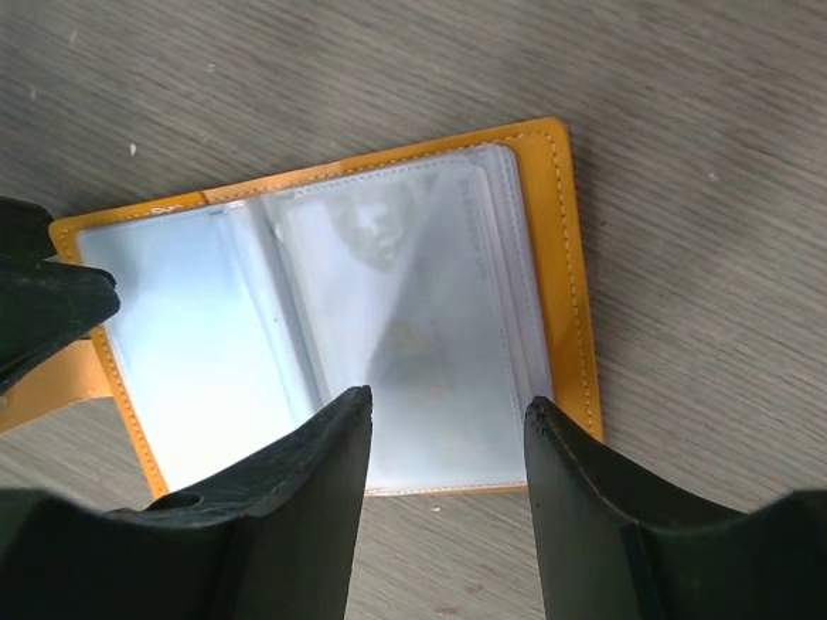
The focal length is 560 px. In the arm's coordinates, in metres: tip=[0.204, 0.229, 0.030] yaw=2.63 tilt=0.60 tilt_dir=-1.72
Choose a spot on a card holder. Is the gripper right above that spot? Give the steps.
Card holder: at (326, 312)
Spot straight below the gripper: (451, 395)
Offset right in the image ~ -0.036 m
Offset up in the image ~ 0.022 m
Image right, in the arm's axes = (cos(yaw), sin(yaw)) = (cos(2.63), sin(2.63)) = (-0.872, 0.490)
Image up, in the arm's axes = (-sin(yaw), cos(yaw)) = (-0.490, -0.872)
Move = offset right * image right + offset up * image up = -0.036 * (-0.872, 0.490) + 0.022 * (-0.490, -0.872) = (0.021, -0.037) m
New position = tip + move = (0.204, 0.229) + (0.021, -0.037) = (0.225, 0.192) m
Distance to move = sqrt(0.021**2 + (-0.037)**2) = 0.043 m
Lined up (within 0.02 m)? 0.043 >= 0.02, so no
